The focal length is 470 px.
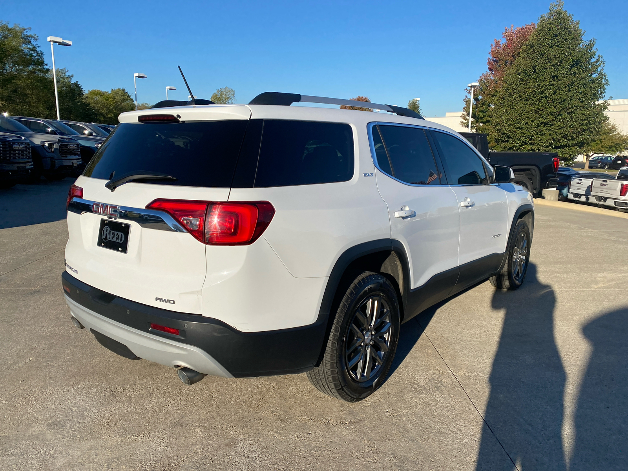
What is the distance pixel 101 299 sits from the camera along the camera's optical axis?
8.76ft

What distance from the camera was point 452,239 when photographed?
3.80 metres

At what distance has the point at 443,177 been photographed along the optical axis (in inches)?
153

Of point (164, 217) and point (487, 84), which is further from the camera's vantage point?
point (487, 84)

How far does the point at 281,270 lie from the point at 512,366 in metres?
2.19

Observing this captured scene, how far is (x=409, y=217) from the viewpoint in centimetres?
322

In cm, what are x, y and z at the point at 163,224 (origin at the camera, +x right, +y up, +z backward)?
(-75, 5, -235)

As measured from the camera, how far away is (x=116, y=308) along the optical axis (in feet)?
8.41

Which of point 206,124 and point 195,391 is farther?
point 195,391

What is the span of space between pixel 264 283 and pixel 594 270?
5.78m

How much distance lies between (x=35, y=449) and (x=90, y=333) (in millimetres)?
1540

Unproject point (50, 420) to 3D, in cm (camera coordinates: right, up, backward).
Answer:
(-154, -108, -275)

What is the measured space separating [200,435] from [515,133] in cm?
2244

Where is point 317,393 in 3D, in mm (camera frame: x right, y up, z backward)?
(22, -1060, -3160)

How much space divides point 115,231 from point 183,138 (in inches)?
25.4

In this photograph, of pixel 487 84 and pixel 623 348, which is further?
pixel 487 84

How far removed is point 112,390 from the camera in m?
3.09

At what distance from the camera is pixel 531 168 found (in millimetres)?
14625

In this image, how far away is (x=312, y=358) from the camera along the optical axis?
263cm

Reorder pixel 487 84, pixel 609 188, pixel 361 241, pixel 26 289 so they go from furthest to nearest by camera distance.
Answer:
pixel 487 84
pixel 609 188
pixel 26 289
pixel 361 241

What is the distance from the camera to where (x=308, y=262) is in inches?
97.8

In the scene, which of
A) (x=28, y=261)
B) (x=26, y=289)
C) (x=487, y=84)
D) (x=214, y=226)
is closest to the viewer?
(x=214, y=226)

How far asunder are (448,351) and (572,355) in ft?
3.21
